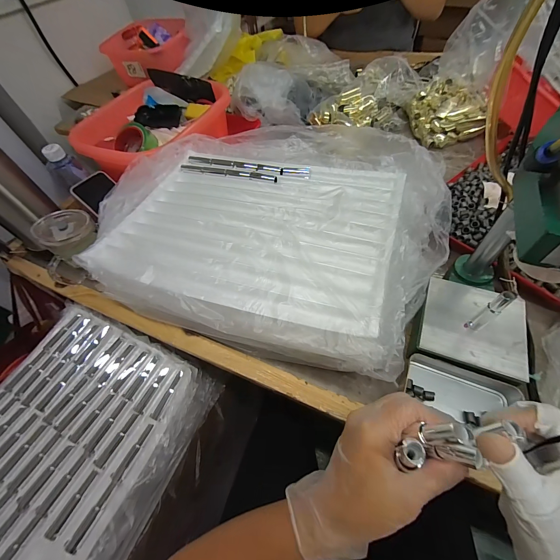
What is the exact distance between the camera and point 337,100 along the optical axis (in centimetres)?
71.8

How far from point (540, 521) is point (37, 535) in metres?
0.550

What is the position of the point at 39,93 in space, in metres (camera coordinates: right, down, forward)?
(-0.907, -0.702, 1.028)

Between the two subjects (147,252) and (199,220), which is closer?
(147,252)

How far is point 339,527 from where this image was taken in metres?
0.204

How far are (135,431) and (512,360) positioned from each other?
21.20 inches

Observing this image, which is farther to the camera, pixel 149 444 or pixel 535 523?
pixel 149 444

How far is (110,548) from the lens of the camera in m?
0.357

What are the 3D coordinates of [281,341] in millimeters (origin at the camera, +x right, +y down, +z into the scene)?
(2, 70, 309)

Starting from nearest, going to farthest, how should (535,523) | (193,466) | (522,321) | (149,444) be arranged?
(535,523) < (522,321) < (149,444) < (193,466)

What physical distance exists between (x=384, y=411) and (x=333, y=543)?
102 millimetres

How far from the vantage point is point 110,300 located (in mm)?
465

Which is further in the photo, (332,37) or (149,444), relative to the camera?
(332,37)

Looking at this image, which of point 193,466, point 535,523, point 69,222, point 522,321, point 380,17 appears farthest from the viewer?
point 380,17

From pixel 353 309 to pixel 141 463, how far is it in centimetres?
38.7

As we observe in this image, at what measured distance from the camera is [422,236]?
474mm

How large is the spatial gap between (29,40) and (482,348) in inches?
62.24

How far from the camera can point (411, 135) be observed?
710 mm

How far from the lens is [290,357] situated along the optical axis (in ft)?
1.275

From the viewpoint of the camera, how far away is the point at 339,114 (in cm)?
68.8

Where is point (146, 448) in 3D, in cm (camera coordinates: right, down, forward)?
(-20.3, 25.6, 41.5)

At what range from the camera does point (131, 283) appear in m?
0.363

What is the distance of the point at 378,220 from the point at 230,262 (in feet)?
0.733
